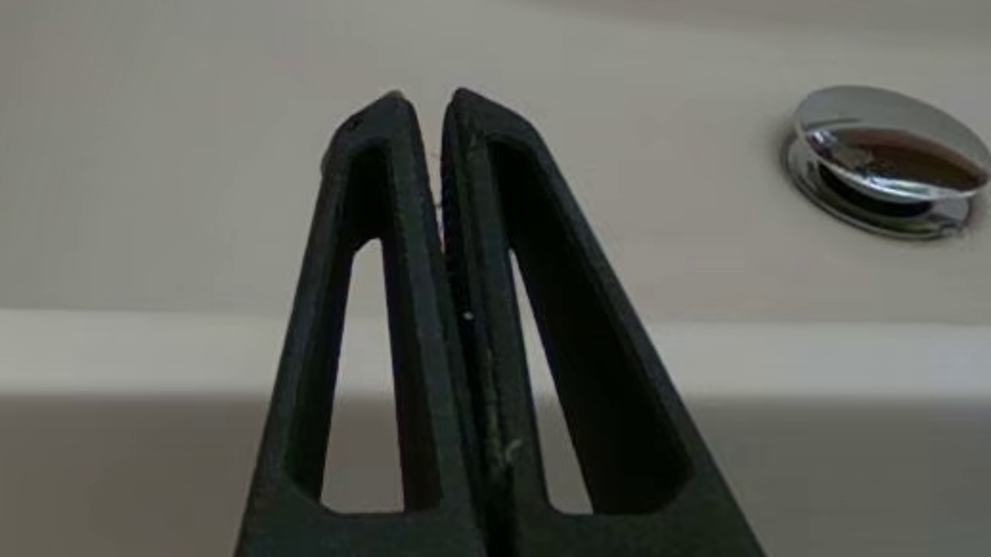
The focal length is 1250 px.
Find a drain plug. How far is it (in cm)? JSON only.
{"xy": [890, 155], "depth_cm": 43.0}
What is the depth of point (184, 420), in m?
0.164
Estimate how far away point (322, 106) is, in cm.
40.5
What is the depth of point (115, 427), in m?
0.165
